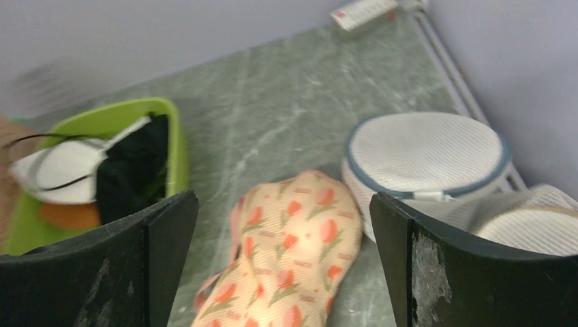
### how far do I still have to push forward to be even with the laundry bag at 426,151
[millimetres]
124 millimeters

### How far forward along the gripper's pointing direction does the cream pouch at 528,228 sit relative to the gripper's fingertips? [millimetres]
49 millimeters

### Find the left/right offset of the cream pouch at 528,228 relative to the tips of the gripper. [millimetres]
right by 227 millimeters

